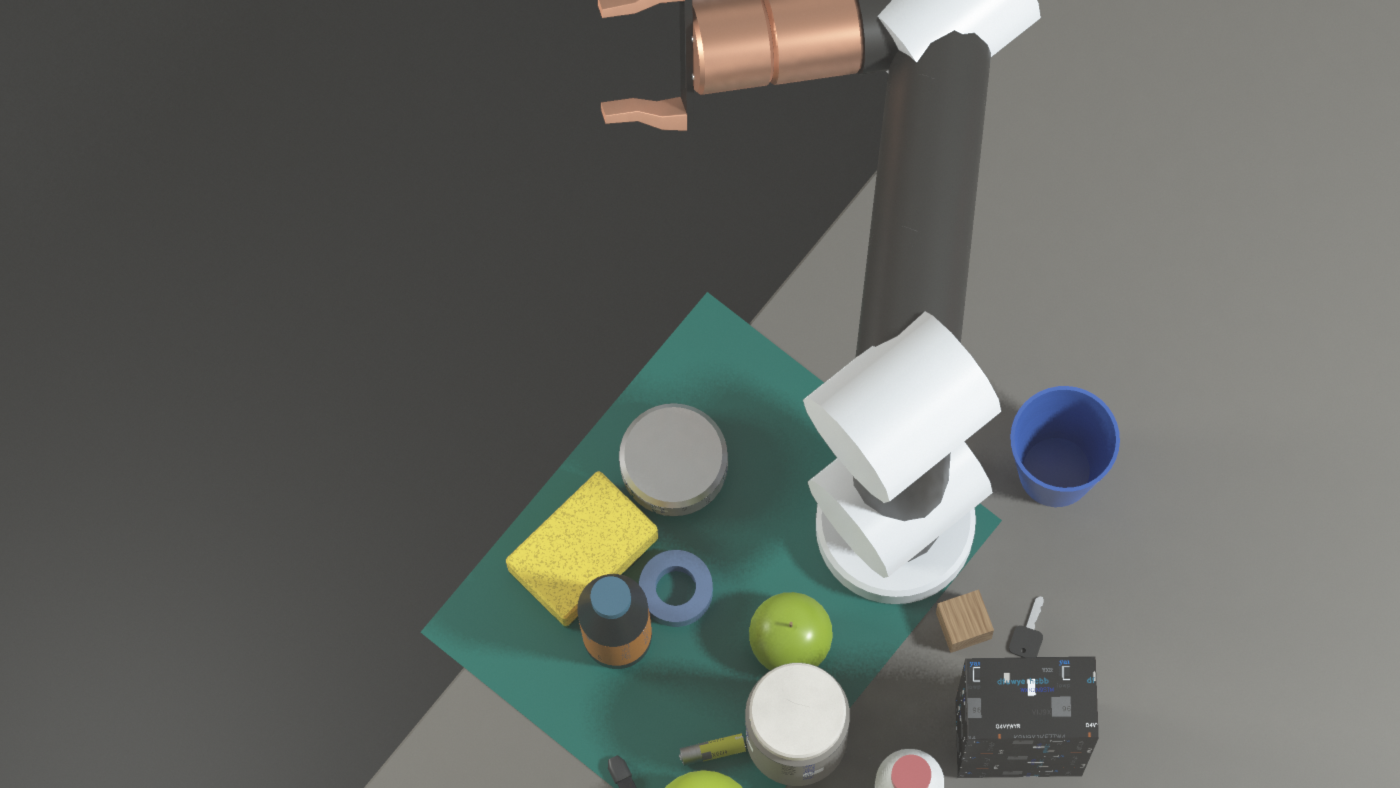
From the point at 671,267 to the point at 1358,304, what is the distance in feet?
3.449

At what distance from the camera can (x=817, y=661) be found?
3.151m

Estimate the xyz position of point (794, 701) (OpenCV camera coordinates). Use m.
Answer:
(0.071, 0.231, 3.066)

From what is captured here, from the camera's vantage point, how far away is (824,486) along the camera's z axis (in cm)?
305.1

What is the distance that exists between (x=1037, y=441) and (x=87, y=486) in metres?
1.244

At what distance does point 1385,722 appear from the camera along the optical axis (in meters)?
3.171

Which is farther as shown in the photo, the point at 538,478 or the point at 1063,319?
the point at 538,478

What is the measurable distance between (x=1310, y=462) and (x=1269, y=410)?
53 mm

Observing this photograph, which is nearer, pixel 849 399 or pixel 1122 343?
pixel 849 399

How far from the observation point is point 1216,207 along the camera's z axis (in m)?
3.282

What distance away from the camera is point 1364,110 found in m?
3.302

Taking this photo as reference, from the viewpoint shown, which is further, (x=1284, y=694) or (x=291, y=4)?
(x=291, y=4)

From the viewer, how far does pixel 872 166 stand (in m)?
4.175

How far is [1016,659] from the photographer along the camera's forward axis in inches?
118.86

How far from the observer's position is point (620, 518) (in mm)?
3184

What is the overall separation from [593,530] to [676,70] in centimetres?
111.5

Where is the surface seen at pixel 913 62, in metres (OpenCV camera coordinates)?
(0.154, -0.240, 2.950)
